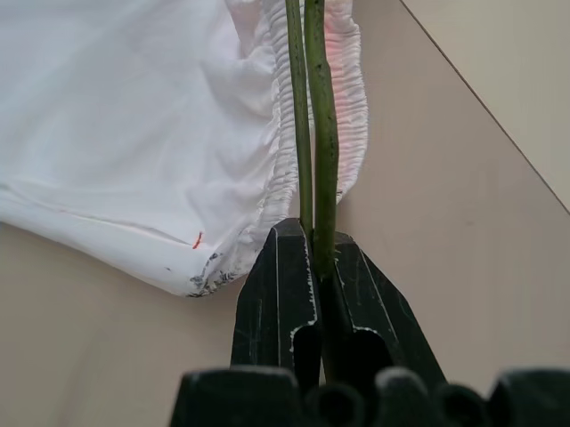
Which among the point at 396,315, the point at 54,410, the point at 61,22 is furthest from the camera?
the point at 61,22

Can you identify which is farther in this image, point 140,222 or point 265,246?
point 140,222

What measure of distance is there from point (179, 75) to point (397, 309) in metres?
0.20

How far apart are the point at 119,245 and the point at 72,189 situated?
0.173ft

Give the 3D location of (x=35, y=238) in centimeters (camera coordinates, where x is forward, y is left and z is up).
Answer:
(18.8, 13.3, -1.5)

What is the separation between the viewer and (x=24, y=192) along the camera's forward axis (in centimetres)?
18.8

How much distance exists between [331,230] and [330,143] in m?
0.02

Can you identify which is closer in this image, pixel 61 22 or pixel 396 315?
pixel 396 315

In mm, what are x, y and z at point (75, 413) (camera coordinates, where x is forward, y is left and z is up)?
(168, 100, -99)

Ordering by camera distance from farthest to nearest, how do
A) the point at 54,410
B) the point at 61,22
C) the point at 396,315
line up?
the point at 61,22 → the point at 54,410 → the point at 396,315

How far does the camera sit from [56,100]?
0.21 m

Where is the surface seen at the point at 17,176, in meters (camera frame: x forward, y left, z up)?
(0.191, 0.145, 0.019)

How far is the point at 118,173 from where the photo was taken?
196 mm

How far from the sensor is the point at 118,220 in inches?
7.05

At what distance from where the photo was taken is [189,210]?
166mm

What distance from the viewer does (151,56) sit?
8.81 inches

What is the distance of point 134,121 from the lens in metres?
0.21

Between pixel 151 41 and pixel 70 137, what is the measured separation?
8.0 cm

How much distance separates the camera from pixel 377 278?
0.07 meters

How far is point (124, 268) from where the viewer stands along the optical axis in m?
0.17

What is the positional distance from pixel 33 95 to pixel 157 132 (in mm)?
90

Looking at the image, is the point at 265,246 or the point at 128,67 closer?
the point at 265,246
